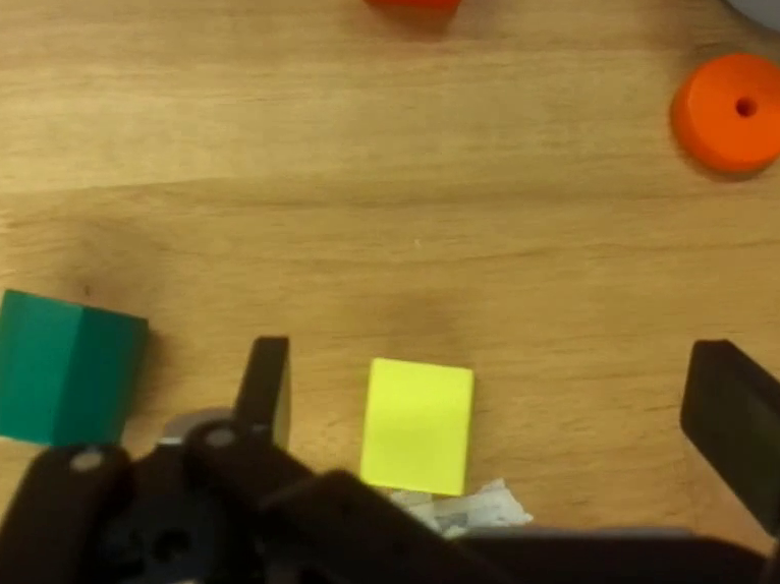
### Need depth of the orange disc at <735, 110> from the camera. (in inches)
Estimated at 9.4 in.

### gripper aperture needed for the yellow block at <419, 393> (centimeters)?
2.8 cm wide.

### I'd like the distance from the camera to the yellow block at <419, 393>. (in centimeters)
Looks like 20.1 cm.

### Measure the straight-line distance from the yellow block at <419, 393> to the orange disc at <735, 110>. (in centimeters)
Close to 13.9 cm.

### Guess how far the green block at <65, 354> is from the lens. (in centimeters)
I'd say 19.2 cm.

